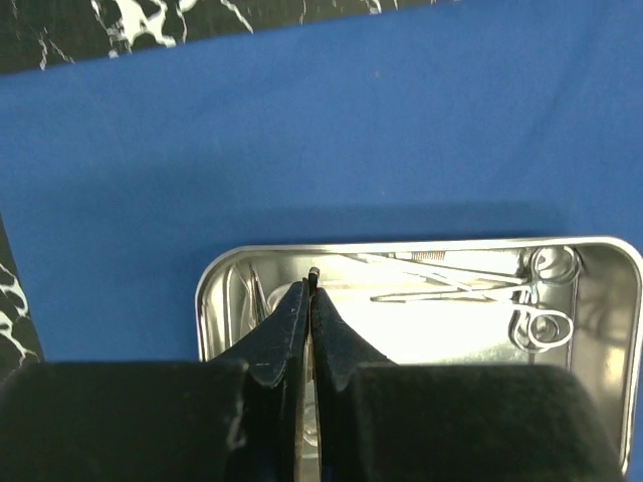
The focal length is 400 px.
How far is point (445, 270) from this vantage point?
0.245 m

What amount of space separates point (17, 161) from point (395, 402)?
266 millimetres

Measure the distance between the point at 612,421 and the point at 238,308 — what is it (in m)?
0.231

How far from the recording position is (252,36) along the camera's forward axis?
0.720 feet

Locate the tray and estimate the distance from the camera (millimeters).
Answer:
(422,247), 204 millimeters

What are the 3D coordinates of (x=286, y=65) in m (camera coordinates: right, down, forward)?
(-0.016, -0.101, 0.222)

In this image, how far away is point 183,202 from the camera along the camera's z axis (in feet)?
0.756

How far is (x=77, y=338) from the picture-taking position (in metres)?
0.239

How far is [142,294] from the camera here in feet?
0.779

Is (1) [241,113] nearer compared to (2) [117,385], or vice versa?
(2) [117,385]

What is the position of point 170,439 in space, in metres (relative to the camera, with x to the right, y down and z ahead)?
(-0.011, 0.015, 0.030)

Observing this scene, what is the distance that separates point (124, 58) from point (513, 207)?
0.803ft

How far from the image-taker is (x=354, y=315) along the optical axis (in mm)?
247

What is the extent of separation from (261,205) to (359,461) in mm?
206

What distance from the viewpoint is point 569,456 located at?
0.096ft

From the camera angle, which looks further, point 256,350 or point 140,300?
point 140,300

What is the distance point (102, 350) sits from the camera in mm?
241

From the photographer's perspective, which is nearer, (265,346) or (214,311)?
(265,346)
